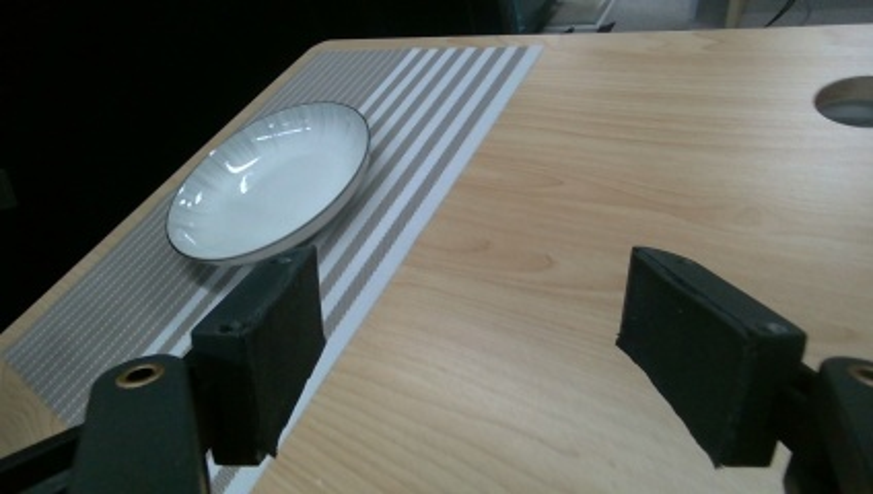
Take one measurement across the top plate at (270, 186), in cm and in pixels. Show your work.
Real size ≈ 17.6 cm
Edges: (185, 254), (359, 115)
Size in the image = √((359 − 185)² + (254 − 115)²) = 223 px
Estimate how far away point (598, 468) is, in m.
0.189
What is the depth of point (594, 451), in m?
0.194
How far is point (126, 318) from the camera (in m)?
0.353
